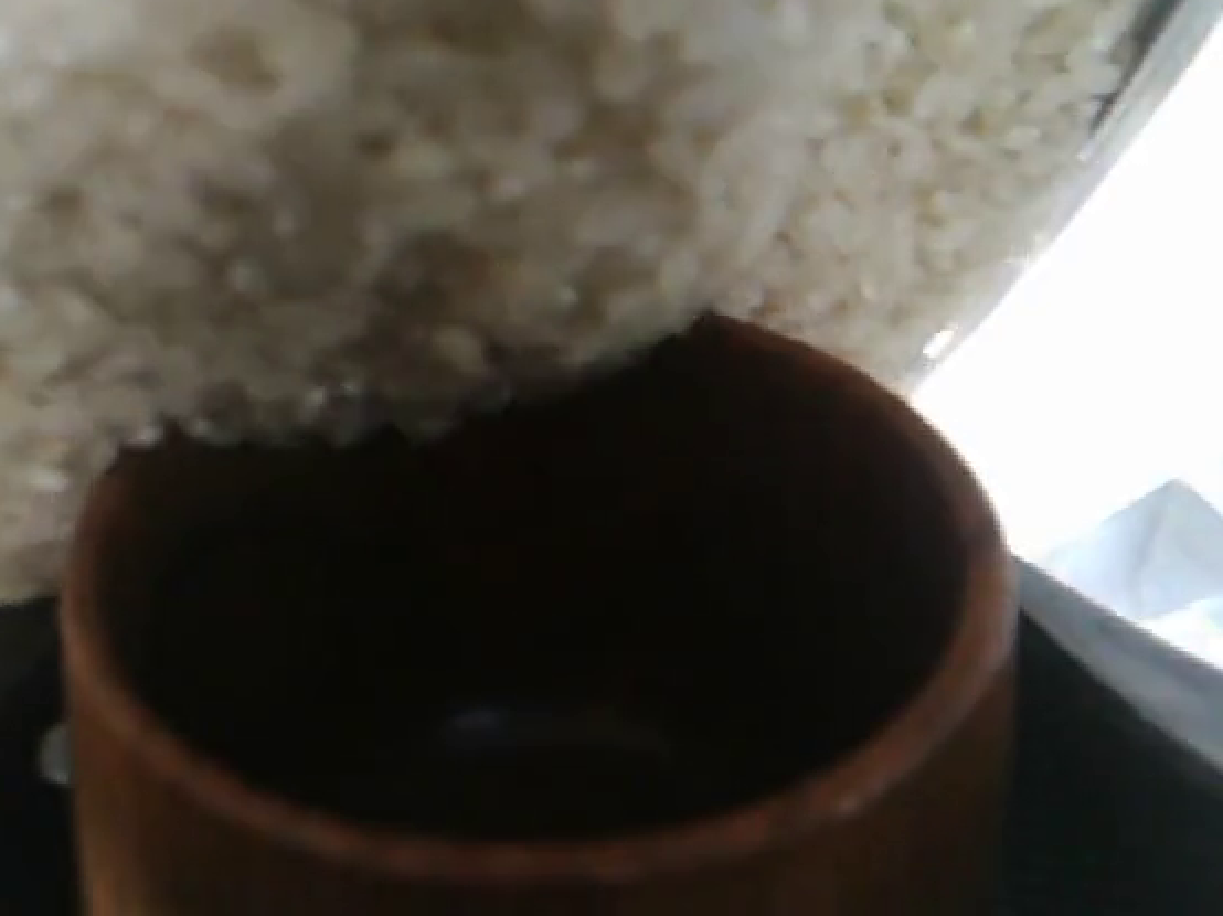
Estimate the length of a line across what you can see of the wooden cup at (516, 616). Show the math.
True size: about 6.7 cm
Edges: (62, 616), (1014, 616)
Size in the image = 1014 - 62 = 952 px
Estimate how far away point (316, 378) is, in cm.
8.5
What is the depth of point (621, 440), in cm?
10.7
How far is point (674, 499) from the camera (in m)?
0.110
